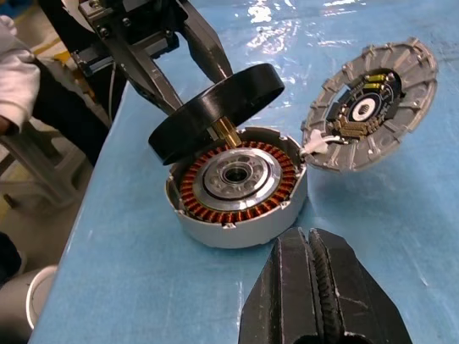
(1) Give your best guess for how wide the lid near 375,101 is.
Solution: 0.088 meters wide.
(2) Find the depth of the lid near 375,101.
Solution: 0.192 meters from the camera.
